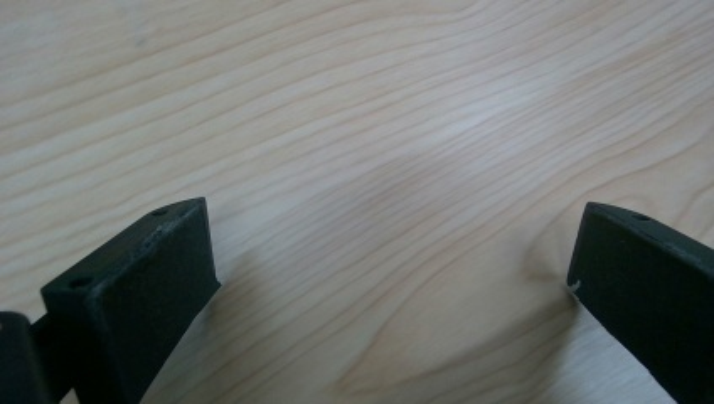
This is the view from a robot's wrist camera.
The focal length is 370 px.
In terms of depth, which comes first from the camera: pixel (578, 175) or pixel (657, 342)?
Options: pixel (578, 175) | pixel (657, 342)
-> pixel (657, 342)
Need depth of pixel (556, 140) from the camera.
Options: 34.6 centimetres | 20.3 centimetres | 7.0 centimetres | 11.9 centimetres
-> 11.9 centimetres
Please identify which of pixel (664, 292) and pixel (367, 46) is nearest the camera.
Options: pixel (664, 292) | pixel (367, 46)
-> pixel (664, 292)
i need the depth for pixel (538, 140)
Options: 11.9 centimetres | 18.6 centimetres
-> 11.9 centimetres
Give me the range from the camera to pixel (605, 73).
Options: 9.3 centimetres | 6.6 centimetres | 4.7 centimetres | 13.0 centimetres
-> 13.0 centimetres
Between pixel (556, 140) and pixel (578, 175), how far is it?
Options: 5.2 centimetres | 2.7 centimetres | 10.1 centimetres | 1.4 centimetres
-> 1.4 centimetres
